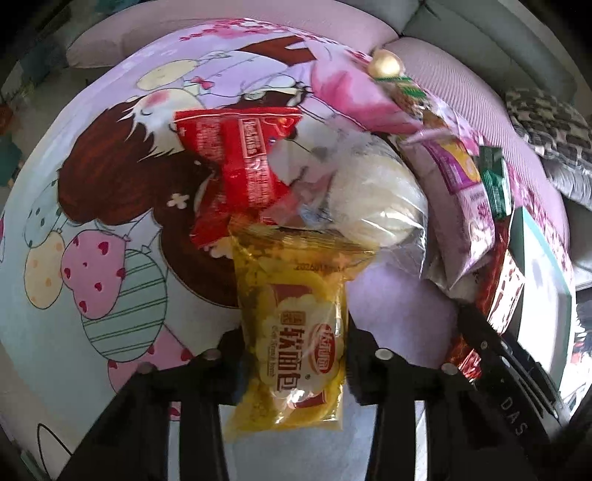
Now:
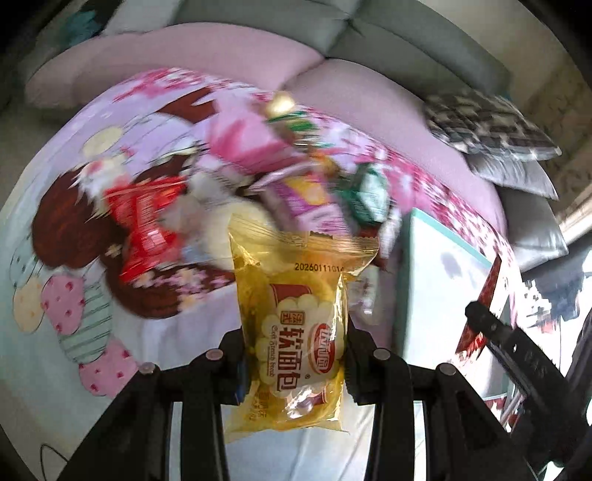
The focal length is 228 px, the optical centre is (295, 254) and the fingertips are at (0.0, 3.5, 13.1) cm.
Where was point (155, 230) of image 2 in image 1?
[262, 168]
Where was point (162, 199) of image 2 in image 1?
[271, 129]
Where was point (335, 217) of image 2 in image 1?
[488, 201]
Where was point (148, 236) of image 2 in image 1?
[253, 177]
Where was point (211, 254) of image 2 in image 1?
[345, 220]
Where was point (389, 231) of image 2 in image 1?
[509, 227]
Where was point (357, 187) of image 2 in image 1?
[497, 170]
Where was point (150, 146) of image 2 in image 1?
[234, 80]
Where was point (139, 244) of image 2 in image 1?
[232, 188]
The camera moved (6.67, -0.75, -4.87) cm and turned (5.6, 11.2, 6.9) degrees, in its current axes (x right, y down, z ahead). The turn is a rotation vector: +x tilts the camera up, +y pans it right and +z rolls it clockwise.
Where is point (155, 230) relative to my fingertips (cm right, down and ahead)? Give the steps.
Match in image 1: (262, 168)
Lens distortion: too large to triangulate
Depth: about 14.6 cm
Right of the camera: about -10.4 cm
Down from the camera: about -1.8 cm
Offset = (right, down, depth) - fingertips = (-10.4, -1.8, 14.6) - (0.0, 3.5, 13.1) = (-10.4, -5.3, 1.5) cm
Would the fingertips close on that exact spot? no
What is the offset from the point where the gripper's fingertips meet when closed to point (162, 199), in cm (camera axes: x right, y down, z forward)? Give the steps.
Match in image 1: (271, 129)
Lens distortion: too large to triangulate
Depth: about 15.3 cm
Right of the camera: about -10.4 cm
Down from the camera: about -4.3 cm
Offset = (right, down, depth) - fingertips = (-10.4, -4.3, 15.3) - (0.0, 3.5, 13.1) = (-10.4, -7.8, 2.2) cm
Would the fingertips close on that exact spot? no
